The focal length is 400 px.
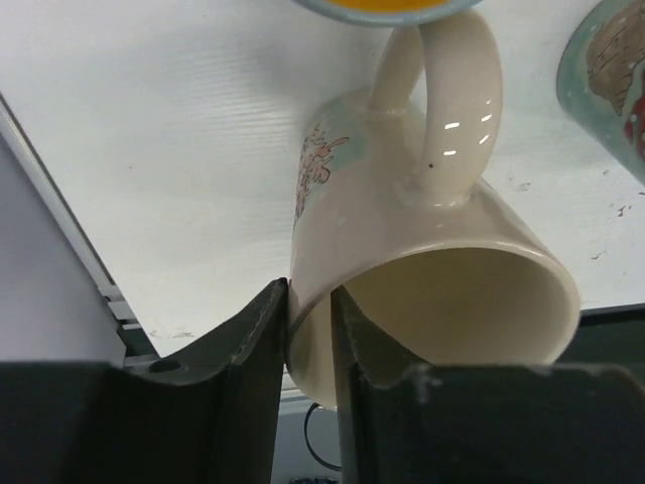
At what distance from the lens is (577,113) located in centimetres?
20.3

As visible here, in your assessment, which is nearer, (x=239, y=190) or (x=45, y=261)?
(x=239, y=190)

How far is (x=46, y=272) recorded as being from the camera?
0.27 metres

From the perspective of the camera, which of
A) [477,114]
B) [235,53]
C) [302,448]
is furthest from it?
[302,448]

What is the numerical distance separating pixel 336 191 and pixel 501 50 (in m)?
0.14

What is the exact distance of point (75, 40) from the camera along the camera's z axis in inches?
7.23

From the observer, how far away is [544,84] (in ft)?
0.70

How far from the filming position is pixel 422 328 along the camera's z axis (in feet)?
0.54

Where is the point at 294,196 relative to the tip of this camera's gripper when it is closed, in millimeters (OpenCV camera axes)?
(-11, -49, 99)

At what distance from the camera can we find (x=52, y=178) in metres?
0.23

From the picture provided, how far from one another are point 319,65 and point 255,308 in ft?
0.46

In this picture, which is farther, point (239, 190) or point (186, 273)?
point (186, 273)

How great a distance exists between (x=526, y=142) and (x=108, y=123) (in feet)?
0.78

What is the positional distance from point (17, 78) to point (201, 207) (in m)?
0.11

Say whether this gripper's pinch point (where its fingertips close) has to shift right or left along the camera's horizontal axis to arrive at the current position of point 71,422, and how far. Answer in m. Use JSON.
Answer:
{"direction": "left", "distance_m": 0.016}

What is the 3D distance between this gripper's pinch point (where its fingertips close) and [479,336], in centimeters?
6.9

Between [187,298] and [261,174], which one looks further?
[187,298]

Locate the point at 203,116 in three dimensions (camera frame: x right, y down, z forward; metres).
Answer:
(-0.063, -0.070, 0.211)

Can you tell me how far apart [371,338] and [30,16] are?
207 millimetres

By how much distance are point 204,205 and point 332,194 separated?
13.9cm

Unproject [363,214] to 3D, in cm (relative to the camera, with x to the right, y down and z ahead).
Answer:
(1.2, -0.9, 11.4)

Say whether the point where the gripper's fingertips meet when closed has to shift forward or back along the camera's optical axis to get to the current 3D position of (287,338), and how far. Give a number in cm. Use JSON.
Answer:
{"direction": "back", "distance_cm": 2.9}

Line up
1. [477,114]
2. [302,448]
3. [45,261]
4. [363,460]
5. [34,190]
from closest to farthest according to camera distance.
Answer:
[363,460]
[477,114]
[34,190]
[45,261]
[302,448]

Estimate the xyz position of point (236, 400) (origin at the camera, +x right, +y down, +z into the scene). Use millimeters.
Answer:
(-16, 30, 76)

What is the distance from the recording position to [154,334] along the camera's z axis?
1.071ft

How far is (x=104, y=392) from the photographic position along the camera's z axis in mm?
37

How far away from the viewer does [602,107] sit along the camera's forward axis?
0.585 ft
